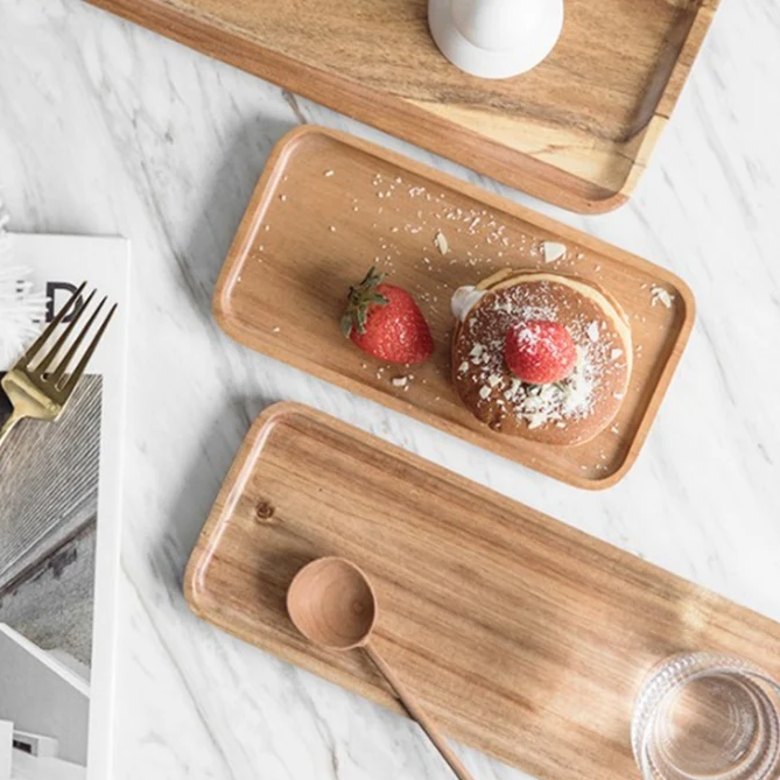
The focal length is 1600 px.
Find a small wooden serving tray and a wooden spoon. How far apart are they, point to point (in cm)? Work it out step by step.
Small wooden serving tray: pixel (400, 232), depth ≈ 75.6 cm
Wooden spoon: pixel (350, 627), depth ≈ 74.9 cm
Difference in the image plane ≈ 18.8 cm
Depth difference = 75.6 - 74.9 = 0.7 cm
Total distance = √(difference in the image plane² + depth difference²) = √(18.8² + 0.7²) = 18.8 cm
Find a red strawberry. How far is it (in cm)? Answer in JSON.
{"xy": [386, 322], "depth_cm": 73.2}
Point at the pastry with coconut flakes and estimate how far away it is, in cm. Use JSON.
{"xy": [541, 356], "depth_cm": 70.9}
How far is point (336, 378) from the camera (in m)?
0.750
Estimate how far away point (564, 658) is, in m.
0.756
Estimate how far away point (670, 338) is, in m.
0.756
